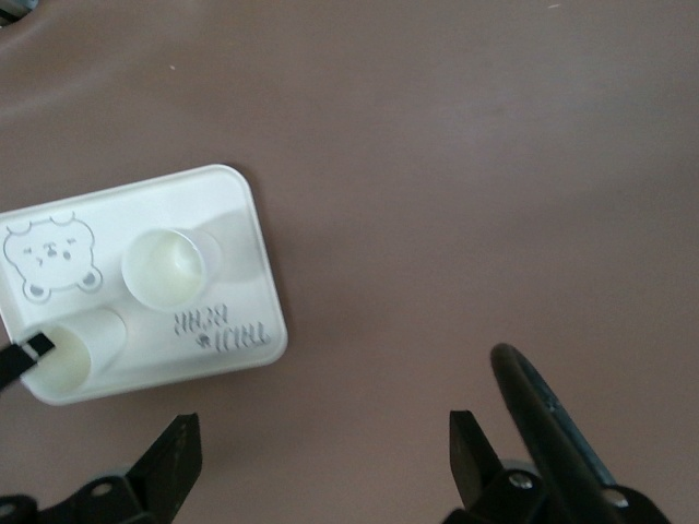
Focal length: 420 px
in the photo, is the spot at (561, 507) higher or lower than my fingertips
lower
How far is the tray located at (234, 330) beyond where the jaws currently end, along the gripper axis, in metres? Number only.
0.303
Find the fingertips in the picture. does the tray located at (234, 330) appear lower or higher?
higher
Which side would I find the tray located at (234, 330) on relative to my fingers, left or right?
left
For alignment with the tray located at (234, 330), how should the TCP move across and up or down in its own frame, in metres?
0.117 to the left, then 0.049 down
